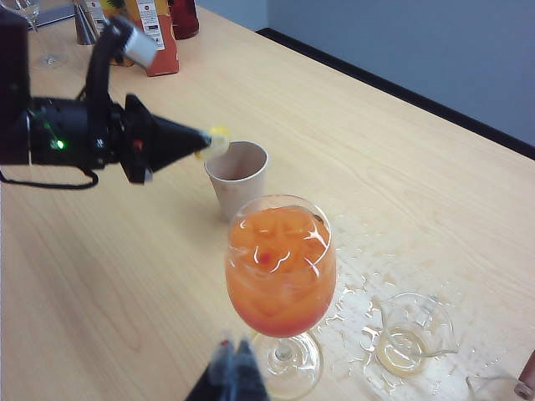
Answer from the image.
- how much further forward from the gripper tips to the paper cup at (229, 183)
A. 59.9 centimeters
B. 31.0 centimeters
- B
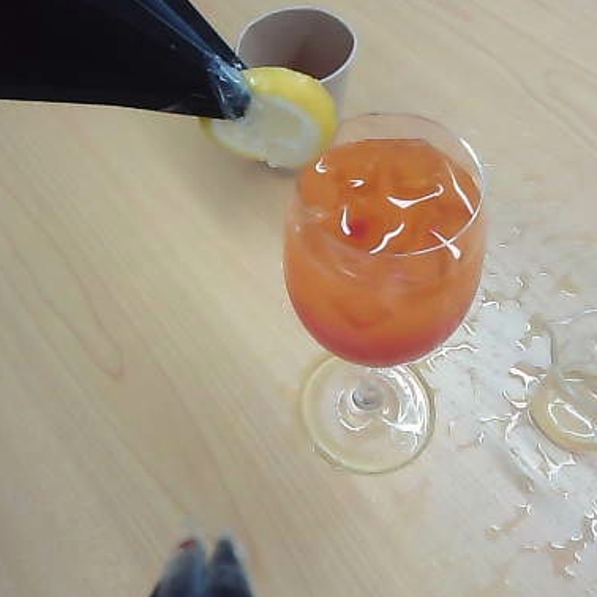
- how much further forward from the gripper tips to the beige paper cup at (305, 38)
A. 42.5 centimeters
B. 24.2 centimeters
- A
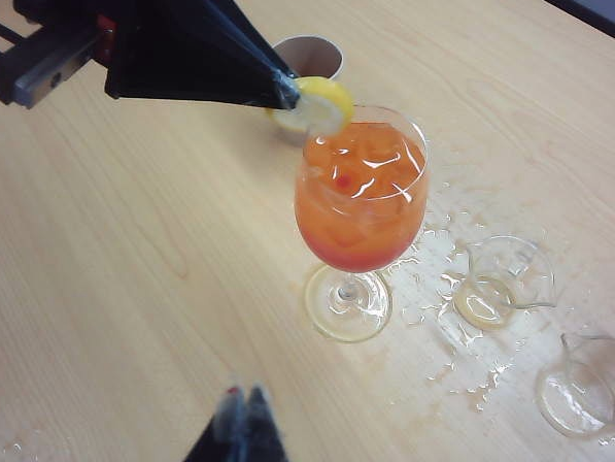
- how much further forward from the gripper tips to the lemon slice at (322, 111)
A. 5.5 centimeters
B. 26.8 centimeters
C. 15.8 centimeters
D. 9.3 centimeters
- C
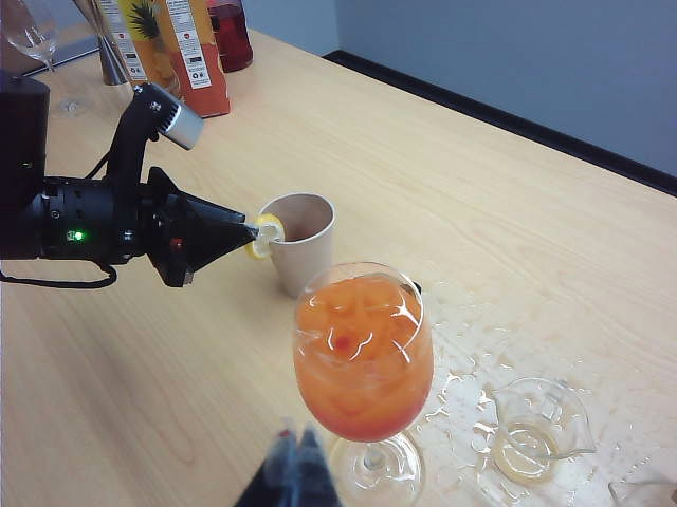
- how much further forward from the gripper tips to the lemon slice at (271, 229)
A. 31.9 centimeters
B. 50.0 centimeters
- A
